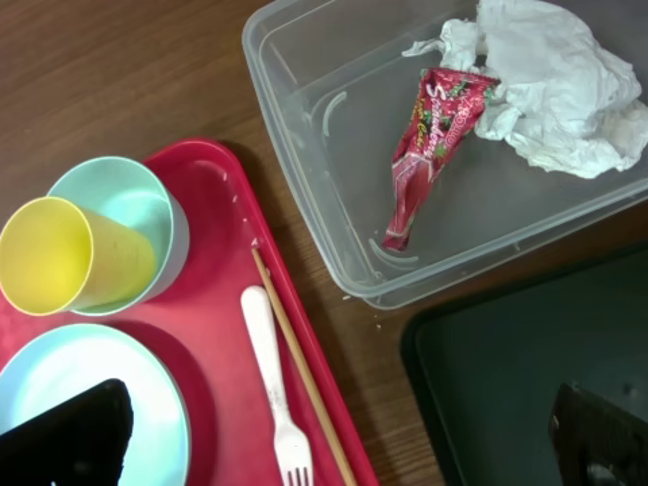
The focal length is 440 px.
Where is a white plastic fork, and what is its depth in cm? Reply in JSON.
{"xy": [292, 440], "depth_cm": 31.2}
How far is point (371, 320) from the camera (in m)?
0.32
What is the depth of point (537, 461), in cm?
28.8
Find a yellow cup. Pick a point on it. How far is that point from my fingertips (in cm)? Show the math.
Where the fingertips would meet: at (339, 402), depth ≈ 9.5 cm
Yellow cup: at (76, 261), depth ≈ 32.6 cm
Forward = object depth - fingertip depth = 32.6 - 9.5 = 23.1 cm
Right of the fingertips ≈ -19.8 cm
Down from the fingertips ≈ -2.0 cm
Straight-line distance = sqrt(forward^2 + right^2 + down^2) = sqrt(23.1^2 + (-19.8)^2 + (-2.0)^2) = 30.5 cm
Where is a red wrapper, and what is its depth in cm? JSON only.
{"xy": [454, 89], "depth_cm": 30.8}
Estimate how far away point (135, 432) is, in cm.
34.0
